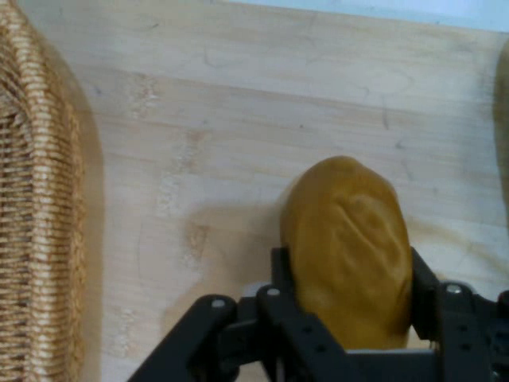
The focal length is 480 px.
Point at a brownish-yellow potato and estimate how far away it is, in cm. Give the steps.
Pixel: (349, 247)
Edges: (293, 275), (408, 239)
Span in the image = √((408 − 293)² + (275 − 239)²) = 121 px
Physical span ≈ 4.0 cm
Distance from the camera = focal length × physical span ÷ span in the image = 480 × 4.0 ÷ 121 = 15.9 cm
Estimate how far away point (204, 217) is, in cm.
23.4
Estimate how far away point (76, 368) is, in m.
0.225
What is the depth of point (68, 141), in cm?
21.5
